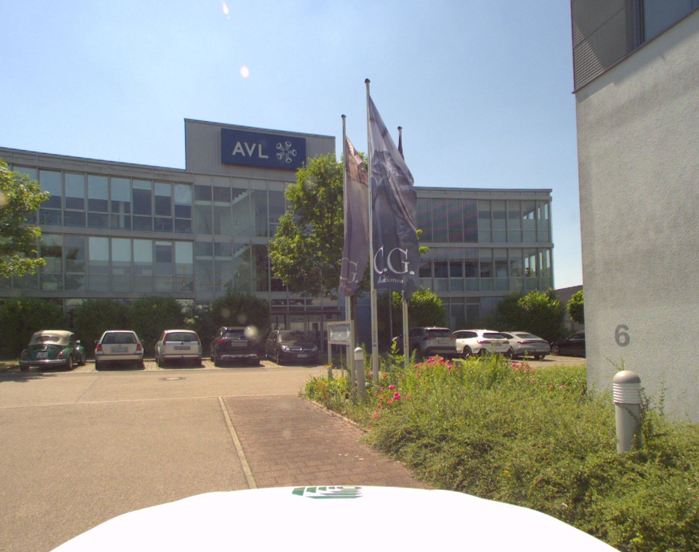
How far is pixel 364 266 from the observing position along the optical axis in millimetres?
9535

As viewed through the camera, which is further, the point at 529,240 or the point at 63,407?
the point at 529,240

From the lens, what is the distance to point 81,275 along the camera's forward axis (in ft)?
77.6

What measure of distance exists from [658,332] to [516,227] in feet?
90.6

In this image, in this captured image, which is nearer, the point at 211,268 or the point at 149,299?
the point at 149,299

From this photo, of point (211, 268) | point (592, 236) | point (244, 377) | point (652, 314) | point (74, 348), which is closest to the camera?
point (652, 314)

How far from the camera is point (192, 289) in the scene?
1039 inches

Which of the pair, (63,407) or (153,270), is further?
(153,270)

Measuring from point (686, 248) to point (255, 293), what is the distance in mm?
23688

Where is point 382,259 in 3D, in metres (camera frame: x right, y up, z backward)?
(0.59, 0.28, -8.37)

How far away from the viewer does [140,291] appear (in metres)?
24.8

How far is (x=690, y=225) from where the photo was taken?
713 centimetres

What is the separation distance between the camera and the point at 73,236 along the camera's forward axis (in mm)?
23789

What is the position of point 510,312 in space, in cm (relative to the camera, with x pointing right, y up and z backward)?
(1049, -248, -2903)

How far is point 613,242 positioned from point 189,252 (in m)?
23.6

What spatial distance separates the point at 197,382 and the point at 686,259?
1155 centimetres

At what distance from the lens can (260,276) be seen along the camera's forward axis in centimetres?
3122

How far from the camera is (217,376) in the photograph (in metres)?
13.6

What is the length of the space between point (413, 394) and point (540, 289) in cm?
3071

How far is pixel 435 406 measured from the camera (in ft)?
16.2

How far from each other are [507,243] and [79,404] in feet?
101

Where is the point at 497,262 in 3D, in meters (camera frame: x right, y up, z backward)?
(12.43, 0.98, -37.99)

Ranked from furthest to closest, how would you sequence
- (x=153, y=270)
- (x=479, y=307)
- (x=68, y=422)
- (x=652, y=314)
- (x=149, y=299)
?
1. (x=479, y=307)
2. (x=153, y=270)
3. (x=149, y=299)
4. (x=652, y=314)
5. (x=68, y=422)
